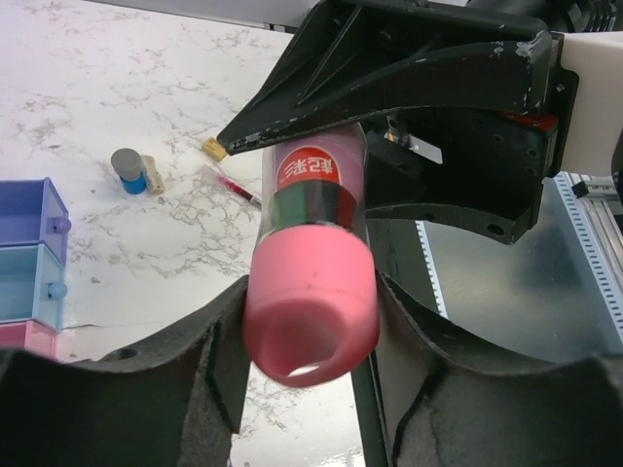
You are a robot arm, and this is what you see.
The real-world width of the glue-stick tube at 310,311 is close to 3.9 cm.
